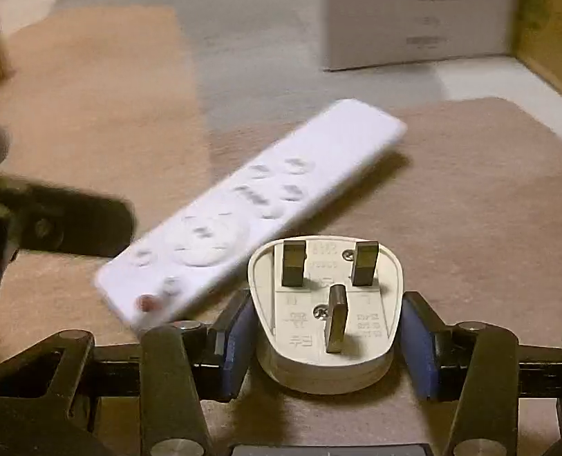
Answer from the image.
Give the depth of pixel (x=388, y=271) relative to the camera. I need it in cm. About 14.4 cm.
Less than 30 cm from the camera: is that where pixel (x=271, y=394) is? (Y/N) Y
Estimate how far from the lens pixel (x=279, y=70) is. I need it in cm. It's roughly 31.3 cm from the lens.
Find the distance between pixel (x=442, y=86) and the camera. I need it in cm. Its depth is about 28.8 cm.
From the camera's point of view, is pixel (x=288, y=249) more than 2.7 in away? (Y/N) Y
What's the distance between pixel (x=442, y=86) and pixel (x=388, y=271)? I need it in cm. It comes to 18.4 cm.
